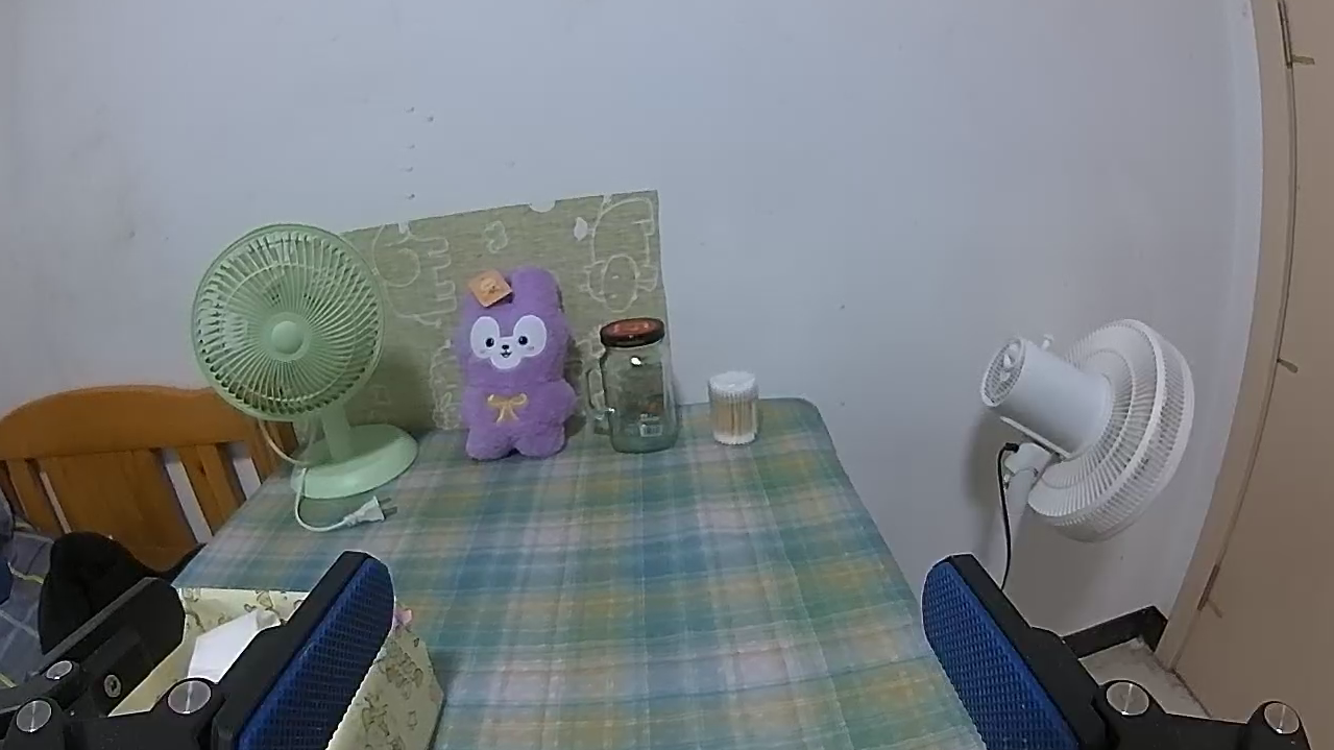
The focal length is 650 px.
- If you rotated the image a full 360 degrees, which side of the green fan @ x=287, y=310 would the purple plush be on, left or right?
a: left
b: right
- b
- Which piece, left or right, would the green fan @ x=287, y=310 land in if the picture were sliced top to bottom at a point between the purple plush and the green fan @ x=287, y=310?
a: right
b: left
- b
